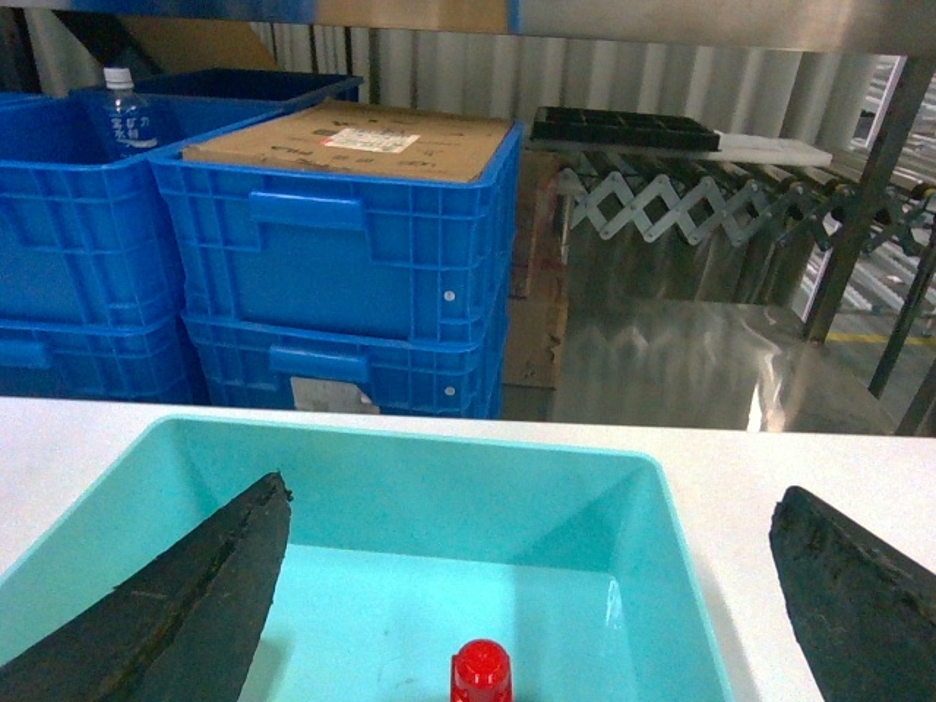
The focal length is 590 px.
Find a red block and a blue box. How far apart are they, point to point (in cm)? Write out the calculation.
Red block: pixel (481, 677), depth ≈ 25.4 cm
Blue box: pixel (440, 490), depth ≈ 36.9 cm
Offset in the image plane ≈ 6.3 cm
Depth offset = 36.9 − 25.4 = 11.5 cm
Straight-line distance = √(offset in the image plane² + depth offset²) = √(6.3² + 11.5²) = 13.1 cm
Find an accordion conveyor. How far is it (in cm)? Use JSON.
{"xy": [702, 198], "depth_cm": 137.7}
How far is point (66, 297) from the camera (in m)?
0.56
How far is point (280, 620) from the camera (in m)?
0.35
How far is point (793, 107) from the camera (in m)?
1.82
